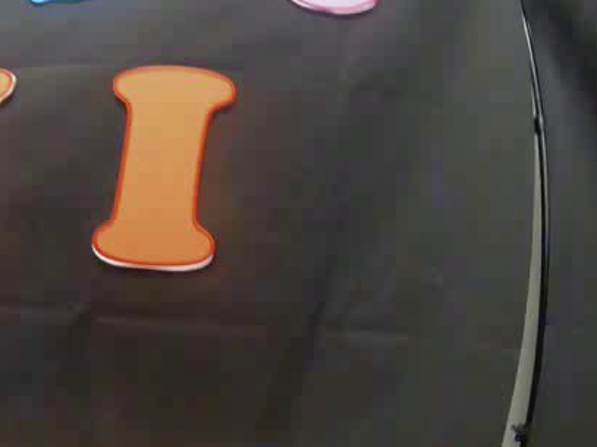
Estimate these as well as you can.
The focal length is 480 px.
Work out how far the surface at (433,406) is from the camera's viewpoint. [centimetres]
63.0 cm
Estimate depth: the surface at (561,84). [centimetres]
64.2 cm
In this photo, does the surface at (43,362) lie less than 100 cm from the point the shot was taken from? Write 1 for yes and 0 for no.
1
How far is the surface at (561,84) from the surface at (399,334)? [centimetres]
51.9 cm
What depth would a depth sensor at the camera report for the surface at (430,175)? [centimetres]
65.0 cm
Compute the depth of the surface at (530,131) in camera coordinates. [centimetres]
65.0 cm
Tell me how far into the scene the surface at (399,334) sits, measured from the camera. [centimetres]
64.6 cm
